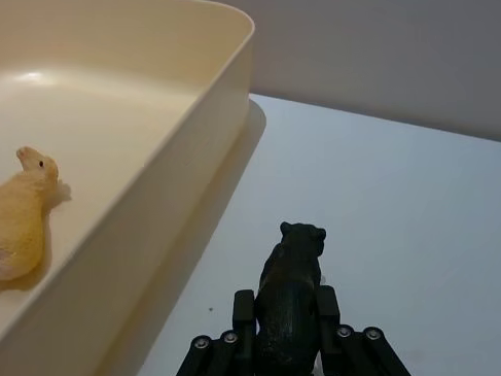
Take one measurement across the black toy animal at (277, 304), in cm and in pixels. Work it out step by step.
True size ≈ 2.4 cm
Edges: (255, 303), (316, 306)
Apparent size = √((316 - 255)² + (306 - 303)²) = 61 px
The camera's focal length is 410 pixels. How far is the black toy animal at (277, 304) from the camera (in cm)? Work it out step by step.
Distance = focal length · true size / apparent size = 410 · 2.4 / 61 = 16.1 cm
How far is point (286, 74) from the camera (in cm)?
35.1
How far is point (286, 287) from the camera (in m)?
0.161
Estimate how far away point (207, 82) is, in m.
0.334
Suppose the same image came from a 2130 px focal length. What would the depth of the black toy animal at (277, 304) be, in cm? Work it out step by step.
Distance = focal length · true size / apparent size = 2130 · 2.4 / 61 = 83.8 cm
